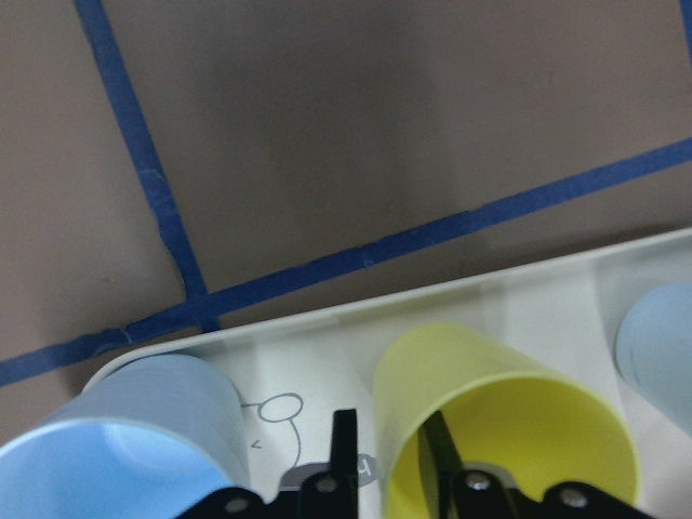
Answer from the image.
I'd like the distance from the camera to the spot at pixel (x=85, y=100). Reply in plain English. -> From the lens, the spot at pixel (x=85, y=100) is about 19.0 cm away.
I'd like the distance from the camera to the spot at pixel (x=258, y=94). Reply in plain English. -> From the lens, the spot at pixel (x=258, y=94) is about 19.8 cm away.
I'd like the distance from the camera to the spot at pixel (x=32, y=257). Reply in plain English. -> From the lens, the spot at pixel (x=32, y=257) is about 19.5 cm away.
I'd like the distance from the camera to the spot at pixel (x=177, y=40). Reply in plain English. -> From the lens, the spot at pixel (x=177, y=40) is about 19.1 cm away.
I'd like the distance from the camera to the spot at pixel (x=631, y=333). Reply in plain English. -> From the lens, the spot at pixel (x=631, y=333) is about 21.4 cm away.
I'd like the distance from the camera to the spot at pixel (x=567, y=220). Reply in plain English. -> From the lens, the spot at pixel (x=567, y=220) is about 22.4 cm away.
